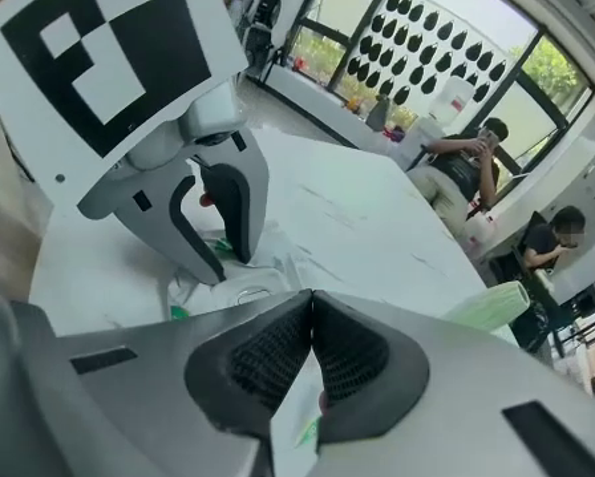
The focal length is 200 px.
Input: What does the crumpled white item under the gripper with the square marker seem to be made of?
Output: It looks like thin, flexible plastic.
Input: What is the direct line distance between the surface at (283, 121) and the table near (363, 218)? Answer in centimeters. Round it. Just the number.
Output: 214
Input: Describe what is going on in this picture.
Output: Two grippers reach over a white table, and the one further away has a black and white square marker on it and is at a crumpled white plastic item with green parts. In the background, one person stands with their hands raised near their face and another sits at the right. Behind them are large windows, and rows of dark objects hang on a white panel.
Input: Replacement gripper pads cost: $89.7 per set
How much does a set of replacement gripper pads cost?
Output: $89.7 per set
